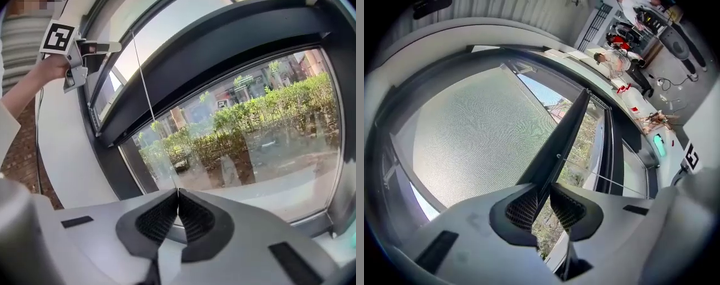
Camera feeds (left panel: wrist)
The distance from the camera to pixel (243, 205) is 6.1 centimetres.
Of the two, pixel (172, 57) and pixel (132, 89), the one nearest the camera is pixel (172, 57).
Measured from the camera, pixel (97, 117) is 39.0 centimetres away.
The vector from pixel (132, 138) to pixel (180, 99) has a length of 33.0 centimetres.
